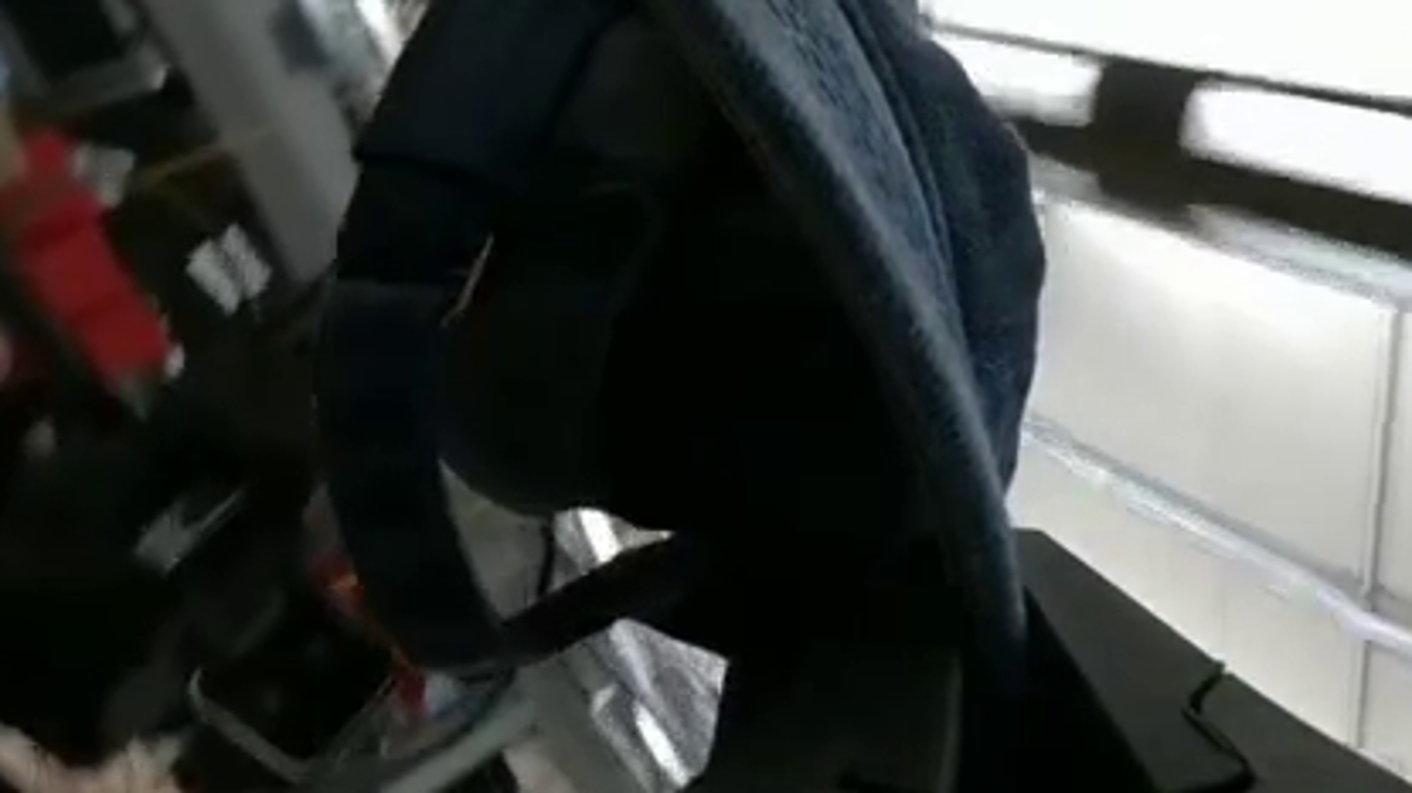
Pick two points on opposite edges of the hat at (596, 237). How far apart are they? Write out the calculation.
Actual size ≈ 6.6 cm
Endpoints: (360, 191), (1034, 322)
Apparent size = √((1034 − 360)² + (322 − 191)²) = 687 px
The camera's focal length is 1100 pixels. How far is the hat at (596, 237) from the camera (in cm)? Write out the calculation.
Depth = focal length × actual size / apparent size = 1100 × 6.6 / 687 = 10.6 cm
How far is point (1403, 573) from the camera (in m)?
2.451
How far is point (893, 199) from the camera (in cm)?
9.0
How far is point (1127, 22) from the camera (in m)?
2.218
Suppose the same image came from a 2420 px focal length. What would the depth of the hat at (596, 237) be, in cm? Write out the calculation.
Depth = focal length × actual size / apparent size = 2420 × 6.6 / 687 = 23.2 cm
